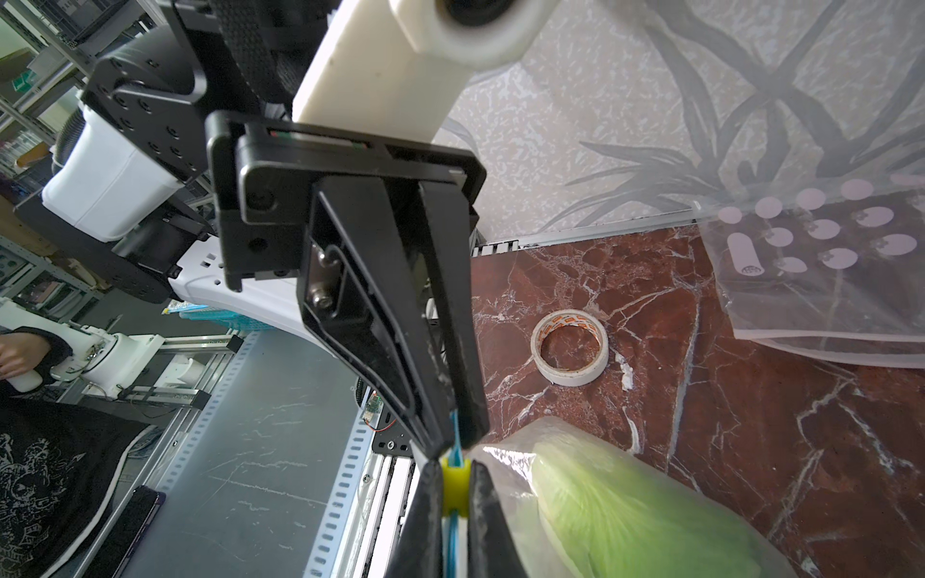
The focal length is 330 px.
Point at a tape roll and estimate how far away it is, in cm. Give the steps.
Pixel: (570, 378)
Endpoints: (569, 309), (569, 386)
Span in pixels = 386 - 309 = 77 px
Physical span: about 9.6 cm
Depth = focal length * physical span / span in pixels = 330 * 9.6 / 77 = 41.1 cm
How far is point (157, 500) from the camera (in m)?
0.53
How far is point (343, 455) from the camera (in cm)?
46.3
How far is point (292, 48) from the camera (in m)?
0.14
